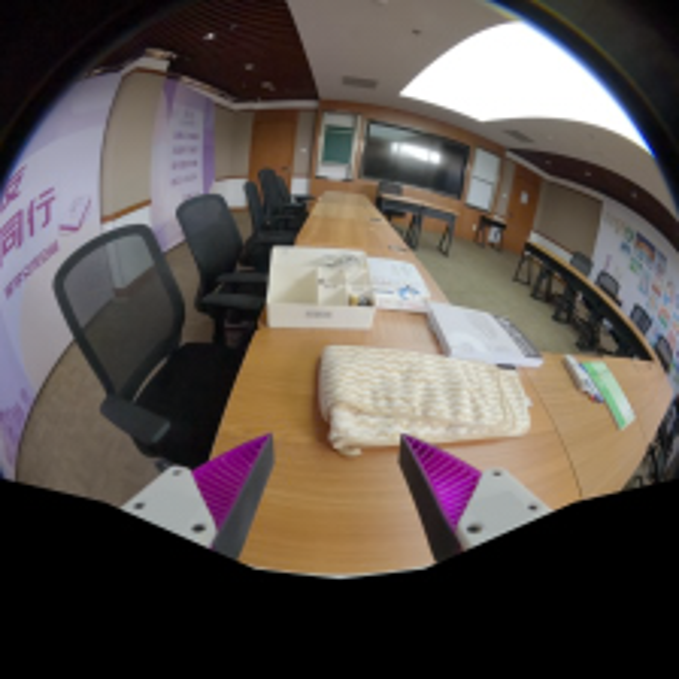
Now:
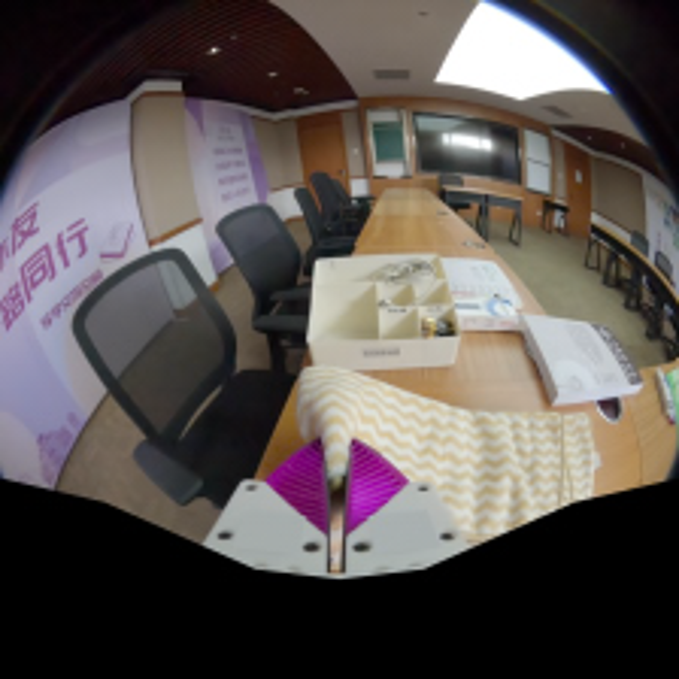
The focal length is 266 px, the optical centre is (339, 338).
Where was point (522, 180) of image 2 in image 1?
[463, 195]
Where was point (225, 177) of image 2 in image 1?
[178, 162]
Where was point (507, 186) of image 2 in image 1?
[446, 199]
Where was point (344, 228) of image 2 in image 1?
[281, 224]
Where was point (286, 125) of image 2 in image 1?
[244, 117]
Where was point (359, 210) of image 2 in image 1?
[298, 209]
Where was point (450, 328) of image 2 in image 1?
[368, 303]
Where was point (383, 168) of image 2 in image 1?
[326, 169]
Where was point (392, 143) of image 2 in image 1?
[340, 147]
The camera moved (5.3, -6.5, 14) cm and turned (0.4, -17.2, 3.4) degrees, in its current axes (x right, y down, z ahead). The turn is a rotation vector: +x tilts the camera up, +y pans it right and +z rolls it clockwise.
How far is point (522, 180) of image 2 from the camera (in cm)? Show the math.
Match in image 1: (463, 195)
Lens distortion: too large to triangulate
Depth by eye ≈ 377.7 cm
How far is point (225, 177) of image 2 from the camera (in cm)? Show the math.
Match in image 1: (178, 162)
Lens distortion: too large to triangulate
Depth by eye ≈ 281.0 cm
